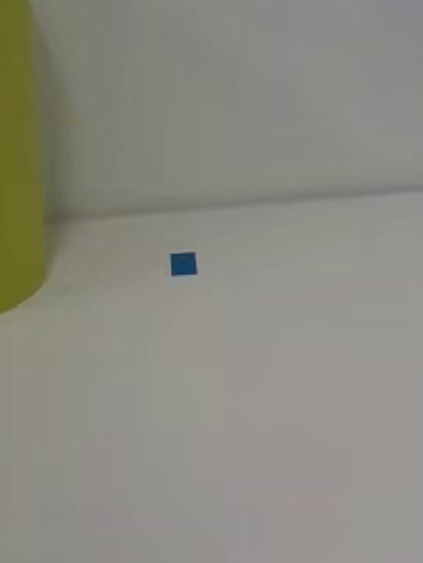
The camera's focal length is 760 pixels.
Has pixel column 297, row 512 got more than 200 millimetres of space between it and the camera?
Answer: yes
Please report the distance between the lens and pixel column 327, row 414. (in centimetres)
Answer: 40.0 centimetres
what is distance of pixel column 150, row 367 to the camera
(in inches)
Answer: 17.6 inches
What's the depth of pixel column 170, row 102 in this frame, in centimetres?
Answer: 62.8 centimetres
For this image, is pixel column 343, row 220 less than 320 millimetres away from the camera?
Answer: no
